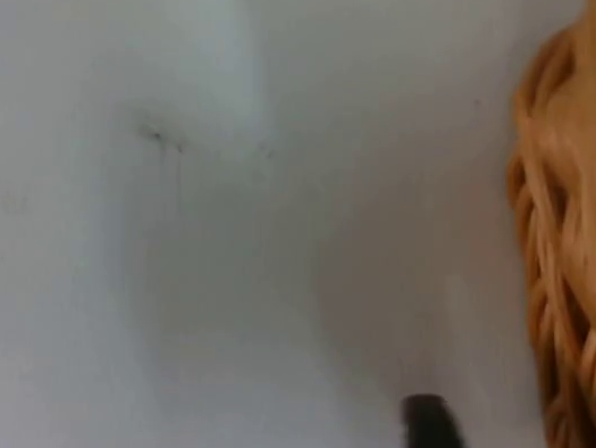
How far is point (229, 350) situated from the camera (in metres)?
0.125

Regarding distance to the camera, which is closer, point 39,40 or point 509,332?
point 39,40

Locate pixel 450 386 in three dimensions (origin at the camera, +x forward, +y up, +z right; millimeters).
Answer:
(138, -32, 30)

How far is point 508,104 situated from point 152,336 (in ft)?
0.257

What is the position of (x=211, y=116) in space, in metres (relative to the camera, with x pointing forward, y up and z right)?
(0.119, 0.018, -0.015)

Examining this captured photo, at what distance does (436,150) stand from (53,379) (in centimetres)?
7.9

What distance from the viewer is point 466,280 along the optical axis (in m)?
0.135

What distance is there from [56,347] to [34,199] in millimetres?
25

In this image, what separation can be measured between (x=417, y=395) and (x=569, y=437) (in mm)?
28

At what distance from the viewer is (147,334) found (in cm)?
12.2

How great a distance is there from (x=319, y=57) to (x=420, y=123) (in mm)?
22

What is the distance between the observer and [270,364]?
0.127 m

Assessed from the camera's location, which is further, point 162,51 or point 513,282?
point 513,282

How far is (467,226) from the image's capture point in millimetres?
133

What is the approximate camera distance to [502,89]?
0.133 m

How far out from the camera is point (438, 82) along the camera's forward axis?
5.01 inches

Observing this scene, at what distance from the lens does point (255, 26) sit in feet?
0.389

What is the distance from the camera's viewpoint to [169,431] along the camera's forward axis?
0.407 feet

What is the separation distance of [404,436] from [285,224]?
0.155 feet

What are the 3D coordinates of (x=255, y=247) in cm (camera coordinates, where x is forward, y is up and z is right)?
(12.5, -0.4, -0.8)

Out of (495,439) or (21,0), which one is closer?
(21,0)
